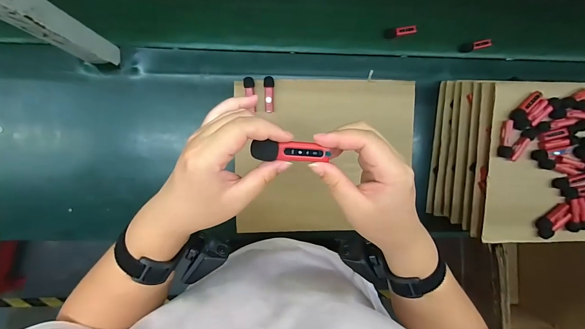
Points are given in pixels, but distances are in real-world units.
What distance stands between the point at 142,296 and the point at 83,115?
0.49 m

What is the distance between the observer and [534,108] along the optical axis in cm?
50.0

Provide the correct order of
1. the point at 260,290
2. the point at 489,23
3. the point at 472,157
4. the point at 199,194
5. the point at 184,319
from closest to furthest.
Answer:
the point at 199,194 < the point at 184,319 < the point at 260,290 < the point at 472,157 < the point at 489,23

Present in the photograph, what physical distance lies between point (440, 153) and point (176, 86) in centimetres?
59.3

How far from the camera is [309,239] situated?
59.7 centimetres

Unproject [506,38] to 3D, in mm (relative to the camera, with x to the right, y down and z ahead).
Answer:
(472, -279, 631)

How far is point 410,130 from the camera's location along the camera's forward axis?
55.5cm

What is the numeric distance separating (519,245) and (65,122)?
146.5cm

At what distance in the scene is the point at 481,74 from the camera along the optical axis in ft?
2.18

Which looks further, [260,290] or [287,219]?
[287,219]

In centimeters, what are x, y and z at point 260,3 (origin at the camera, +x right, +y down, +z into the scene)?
(-6.4, -31.9, 56.5)

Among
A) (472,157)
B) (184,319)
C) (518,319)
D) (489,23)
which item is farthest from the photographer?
(518,319)

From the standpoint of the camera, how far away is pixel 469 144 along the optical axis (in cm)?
56.6

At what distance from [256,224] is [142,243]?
1.103 ft

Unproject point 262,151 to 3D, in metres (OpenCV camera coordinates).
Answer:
(-0.024, -0.010, 0.228)

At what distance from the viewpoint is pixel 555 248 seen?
0.92m

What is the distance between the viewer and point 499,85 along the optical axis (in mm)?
508

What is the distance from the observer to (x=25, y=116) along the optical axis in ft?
1.95

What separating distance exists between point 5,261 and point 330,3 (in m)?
1.63

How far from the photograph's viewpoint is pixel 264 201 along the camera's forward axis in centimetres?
59.5

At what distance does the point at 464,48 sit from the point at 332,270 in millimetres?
583

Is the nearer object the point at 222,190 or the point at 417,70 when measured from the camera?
the point at 222,190
